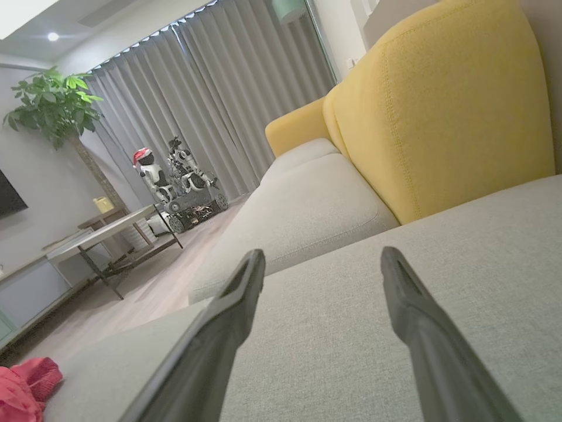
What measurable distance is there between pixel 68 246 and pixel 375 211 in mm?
2465

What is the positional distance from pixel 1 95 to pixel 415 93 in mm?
3926

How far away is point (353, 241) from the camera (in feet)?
2.066

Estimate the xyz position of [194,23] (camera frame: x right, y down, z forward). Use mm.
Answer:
(-975, -2138, 3583)

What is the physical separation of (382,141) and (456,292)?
383 millimetres

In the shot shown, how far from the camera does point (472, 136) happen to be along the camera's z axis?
49.1 centimetres

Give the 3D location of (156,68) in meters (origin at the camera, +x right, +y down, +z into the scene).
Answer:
(-1.473, -1.685, 3.757)

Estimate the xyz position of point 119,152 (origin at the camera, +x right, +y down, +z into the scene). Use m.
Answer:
(-2.086, -0.746, 4.085)

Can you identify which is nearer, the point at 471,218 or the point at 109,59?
the point at 471,218

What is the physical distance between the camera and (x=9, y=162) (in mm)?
2829

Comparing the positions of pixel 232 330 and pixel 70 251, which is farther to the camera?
pixel 70 251

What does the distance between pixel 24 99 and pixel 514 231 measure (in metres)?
3.993

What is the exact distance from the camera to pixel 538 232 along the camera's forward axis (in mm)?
286

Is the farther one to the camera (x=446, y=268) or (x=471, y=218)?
(x=471, y=218)

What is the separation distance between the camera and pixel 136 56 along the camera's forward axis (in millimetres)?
3752

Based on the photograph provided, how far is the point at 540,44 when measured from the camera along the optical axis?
0.464 m

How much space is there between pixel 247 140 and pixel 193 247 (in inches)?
71.26

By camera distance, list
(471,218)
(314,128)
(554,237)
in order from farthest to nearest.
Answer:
1. (314,128)
2. (471,218)
3. (554,237)

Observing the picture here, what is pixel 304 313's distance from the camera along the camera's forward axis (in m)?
0.340

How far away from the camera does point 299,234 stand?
69.6cm

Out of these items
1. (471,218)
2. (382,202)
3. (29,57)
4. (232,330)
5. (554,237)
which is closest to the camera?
(232,330)

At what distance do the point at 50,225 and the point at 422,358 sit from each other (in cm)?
361.9

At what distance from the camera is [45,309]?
86.83 inches
